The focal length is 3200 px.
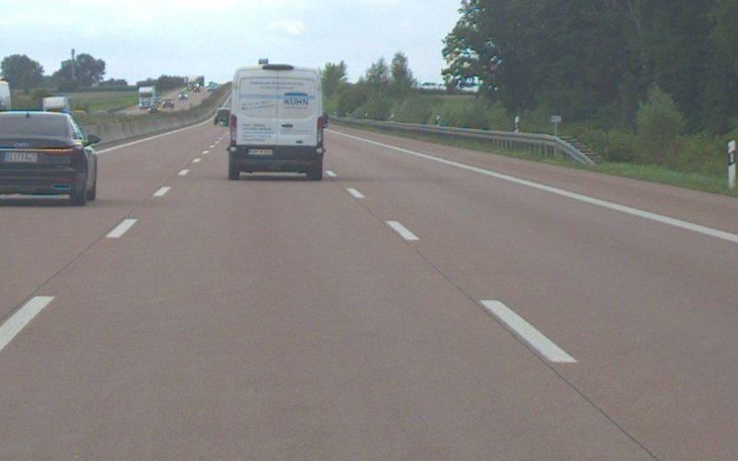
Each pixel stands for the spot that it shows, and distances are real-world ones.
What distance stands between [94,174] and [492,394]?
29.4 metres

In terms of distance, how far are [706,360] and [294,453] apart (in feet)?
19.3

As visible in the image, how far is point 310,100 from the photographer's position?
6523cm

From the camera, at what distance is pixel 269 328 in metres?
22.0

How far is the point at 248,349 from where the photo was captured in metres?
19.9

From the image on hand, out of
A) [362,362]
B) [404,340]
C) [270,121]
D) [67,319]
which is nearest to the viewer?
[362,362]

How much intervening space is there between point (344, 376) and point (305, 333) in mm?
3271

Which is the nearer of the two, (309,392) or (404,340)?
(309,392)

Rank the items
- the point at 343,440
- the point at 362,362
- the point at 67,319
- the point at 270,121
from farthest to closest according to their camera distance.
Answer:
the point at 270,121, the point at 67,319, the point at 362,362, the point at 343,440

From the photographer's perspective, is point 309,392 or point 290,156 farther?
point 290,156

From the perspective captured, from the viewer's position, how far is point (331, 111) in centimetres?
6525

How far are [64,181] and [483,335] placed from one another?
82.3 ft

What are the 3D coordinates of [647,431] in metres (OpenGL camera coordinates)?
(1.33, -0.95, -15.29)

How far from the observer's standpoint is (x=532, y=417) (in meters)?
16.0

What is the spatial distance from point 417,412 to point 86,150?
30.3m

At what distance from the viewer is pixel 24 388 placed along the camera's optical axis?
17196mm

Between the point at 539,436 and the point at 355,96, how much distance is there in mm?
50482

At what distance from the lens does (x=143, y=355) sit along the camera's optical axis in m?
19.5

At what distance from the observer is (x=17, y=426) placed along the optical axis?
49.7ft

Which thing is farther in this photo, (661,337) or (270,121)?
(270,121)

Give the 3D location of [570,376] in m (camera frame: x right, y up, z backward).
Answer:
(1.16, -0.83, -18.47)

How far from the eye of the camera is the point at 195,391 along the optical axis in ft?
56.3

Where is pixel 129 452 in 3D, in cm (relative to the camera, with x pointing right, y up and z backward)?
(-106, -97, -1413)
